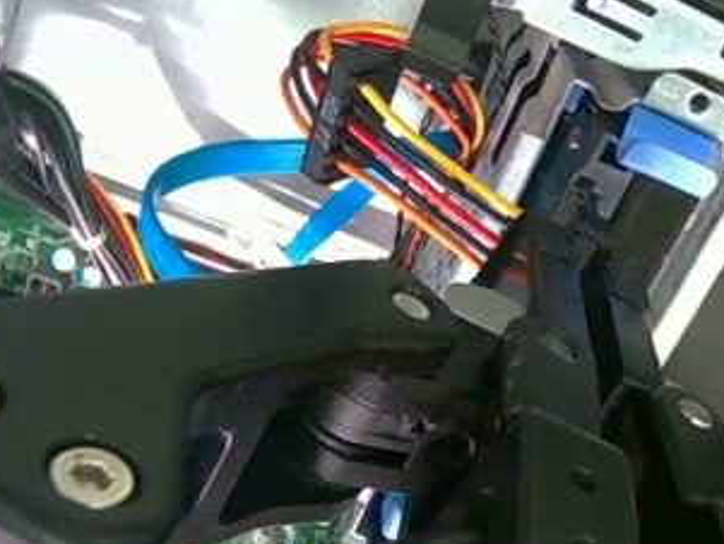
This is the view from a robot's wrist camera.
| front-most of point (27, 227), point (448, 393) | Point (448, 393). |
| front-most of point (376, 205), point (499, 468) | Point (499, 468). |
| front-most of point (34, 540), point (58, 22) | Point (34, 540). |
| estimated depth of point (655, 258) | 6.7 inches. |
